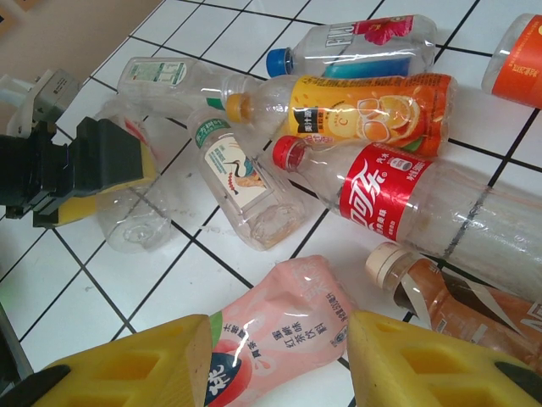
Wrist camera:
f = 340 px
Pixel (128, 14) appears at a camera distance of 62 cm.
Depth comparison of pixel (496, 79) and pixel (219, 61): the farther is pixel (219, 61).
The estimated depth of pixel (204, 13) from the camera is 53 cm.
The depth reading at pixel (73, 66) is 59 cm.
